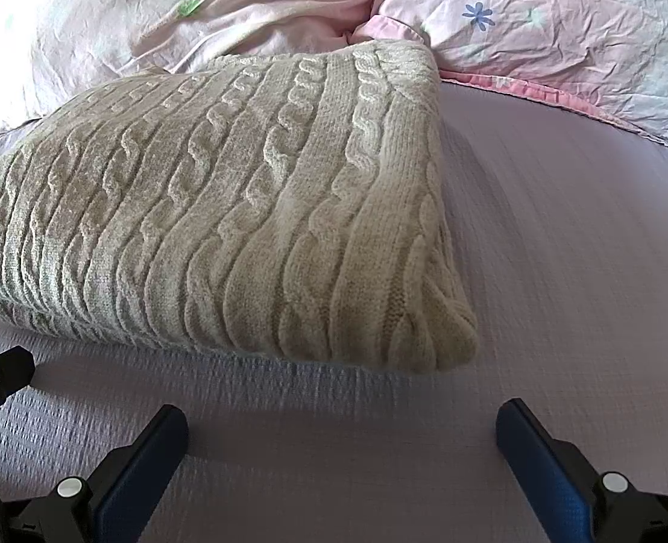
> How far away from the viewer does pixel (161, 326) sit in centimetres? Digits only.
9.1
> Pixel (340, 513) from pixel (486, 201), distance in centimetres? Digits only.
15.4
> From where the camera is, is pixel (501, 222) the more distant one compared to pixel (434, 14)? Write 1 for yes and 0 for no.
0
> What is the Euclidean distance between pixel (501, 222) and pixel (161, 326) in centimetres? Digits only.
15.1
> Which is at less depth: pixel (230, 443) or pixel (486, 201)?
pixel (230, 443)
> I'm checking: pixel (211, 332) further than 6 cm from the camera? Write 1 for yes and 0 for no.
1
